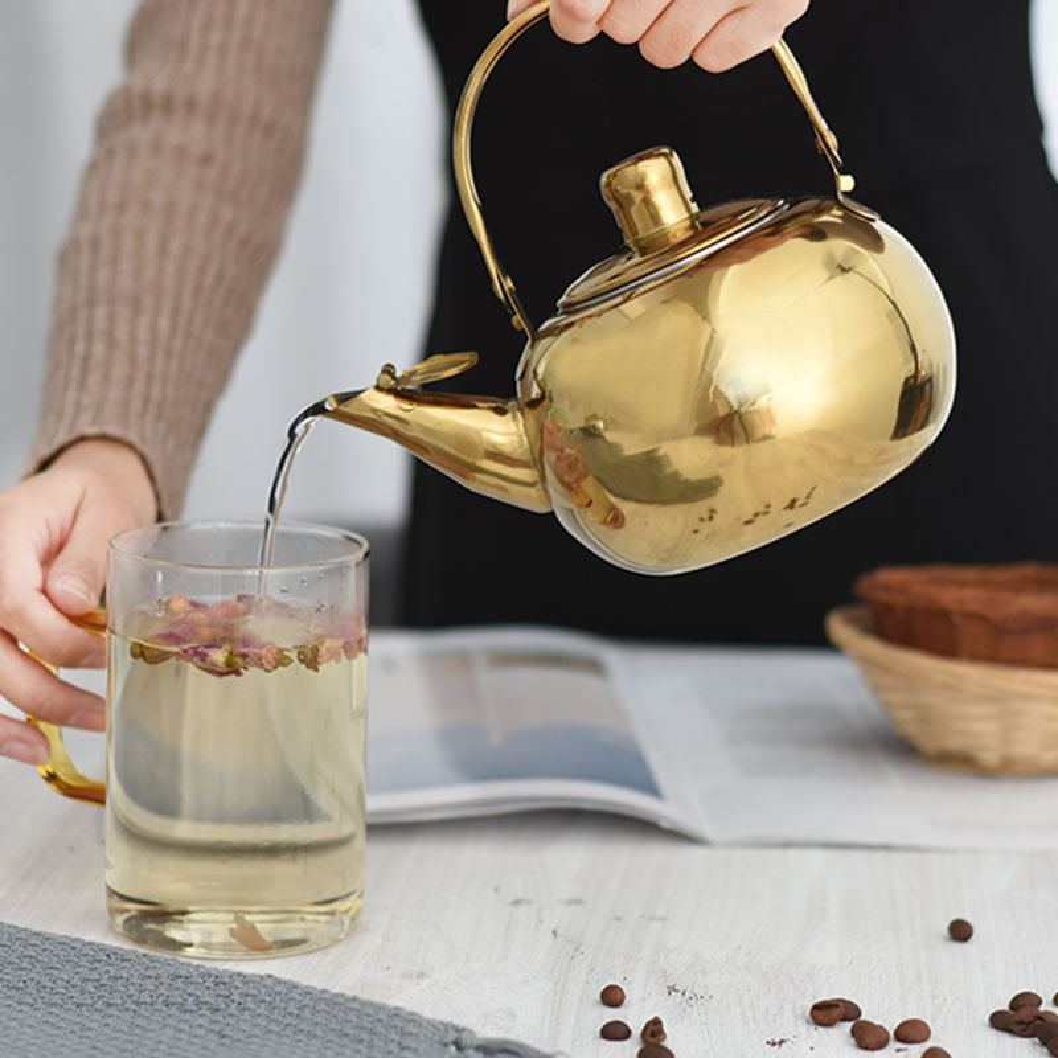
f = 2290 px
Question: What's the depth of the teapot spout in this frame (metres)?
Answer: 0.788 m

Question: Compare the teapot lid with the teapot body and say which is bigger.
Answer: the teapot body

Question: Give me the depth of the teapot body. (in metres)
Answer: 0.731 m

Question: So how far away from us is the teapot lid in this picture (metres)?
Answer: 0.768 m

